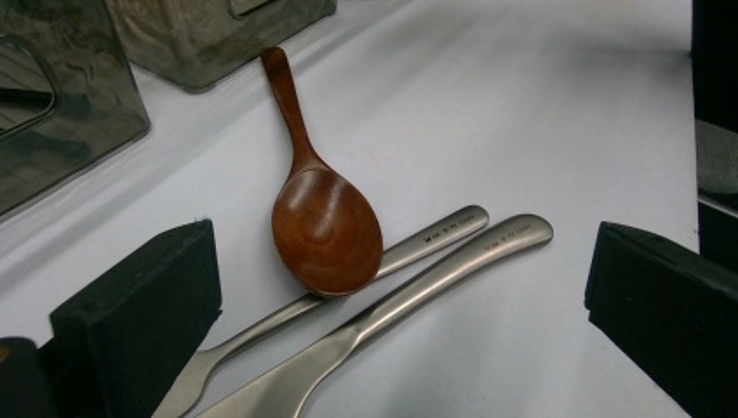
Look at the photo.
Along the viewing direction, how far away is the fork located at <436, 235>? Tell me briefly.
Maybe 0.167 m.
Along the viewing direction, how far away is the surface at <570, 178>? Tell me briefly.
Maybe 0.206 m.
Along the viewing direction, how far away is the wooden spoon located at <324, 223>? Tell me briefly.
Maybe 0.147 m.
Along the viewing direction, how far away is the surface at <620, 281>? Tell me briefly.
Maybe 0.074 m.
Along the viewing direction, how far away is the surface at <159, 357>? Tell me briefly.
Maybe 0.065 m.
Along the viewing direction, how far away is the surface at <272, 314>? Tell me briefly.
Maybe 0.139 m.
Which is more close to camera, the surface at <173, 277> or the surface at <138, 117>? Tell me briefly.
The surface at <173, 277>, I think.
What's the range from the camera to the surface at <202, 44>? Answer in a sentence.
I'd say 0.200 m.
